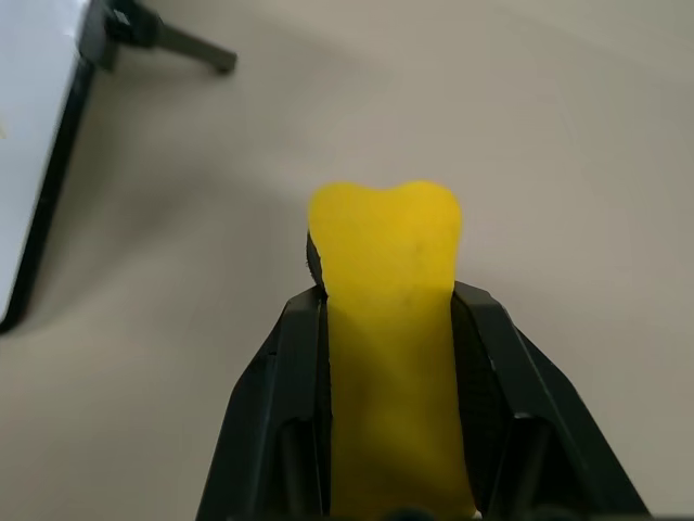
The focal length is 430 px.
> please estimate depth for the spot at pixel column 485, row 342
7.0 cm
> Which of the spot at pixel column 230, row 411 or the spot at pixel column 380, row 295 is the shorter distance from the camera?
the spot at pixel column 230, row 411
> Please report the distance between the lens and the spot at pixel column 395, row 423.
7.8 cm
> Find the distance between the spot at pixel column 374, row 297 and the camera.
8.5 cm
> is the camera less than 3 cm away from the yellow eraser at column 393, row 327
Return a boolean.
false
